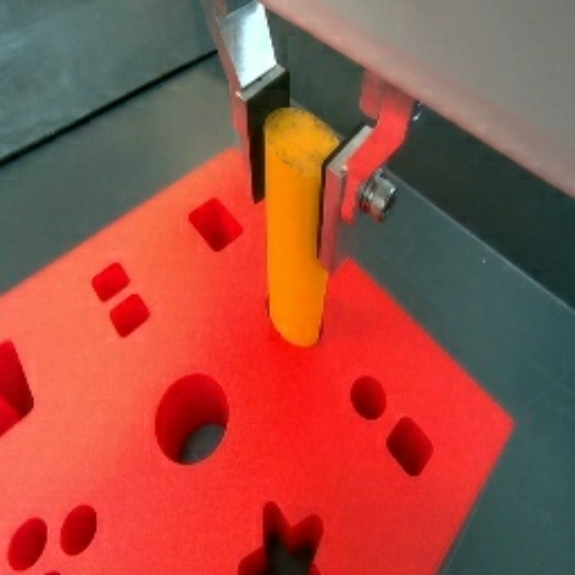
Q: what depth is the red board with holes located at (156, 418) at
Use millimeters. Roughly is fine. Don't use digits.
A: One hundred seventy millimetres
